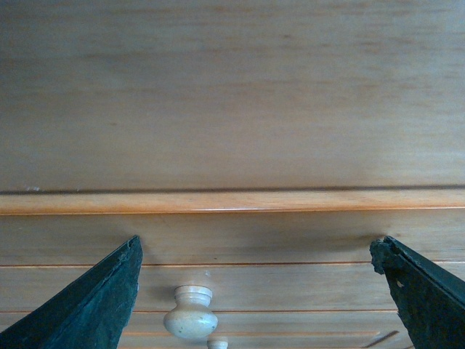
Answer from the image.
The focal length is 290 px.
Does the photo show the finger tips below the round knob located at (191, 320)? No.
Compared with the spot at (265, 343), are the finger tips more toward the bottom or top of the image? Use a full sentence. The finger tips are closer to the top edge than the spot at (265, 343).
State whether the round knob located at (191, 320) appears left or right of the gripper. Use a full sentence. Measured against the claw, the round knob located at (191, 320) lies left.
